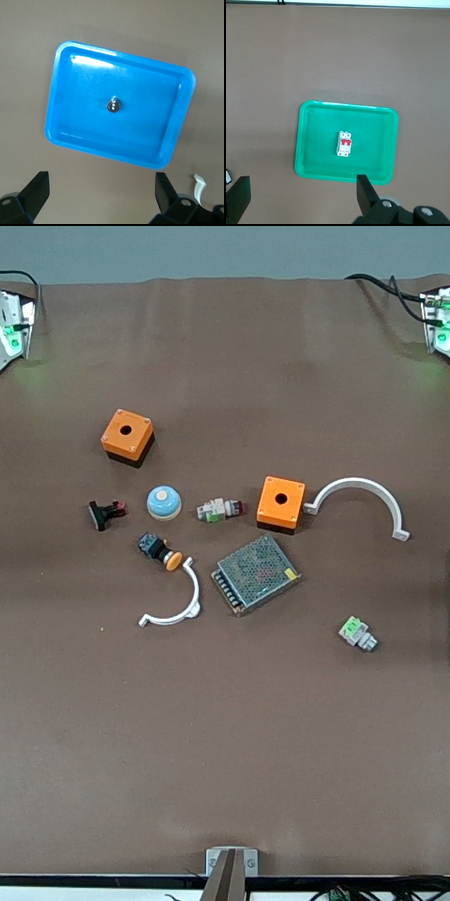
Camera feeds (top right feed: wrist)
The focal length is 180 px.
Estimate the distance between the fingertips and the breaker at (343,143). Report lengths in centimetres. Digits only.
41.7
